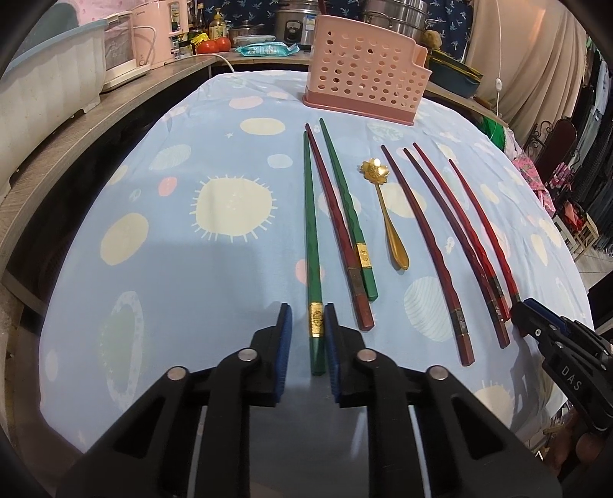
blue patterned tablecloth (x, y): [191, 268]
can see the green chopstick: Yes.
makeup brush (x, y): No makeup brush in this image.
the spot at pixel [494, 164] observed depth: 12.0 inches.
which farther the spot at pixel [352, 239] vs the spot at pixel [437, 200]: The spot at pixel [437, 200].
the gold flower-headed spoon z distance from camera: 7.2 inches.
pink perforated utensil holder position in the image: [364, 72]
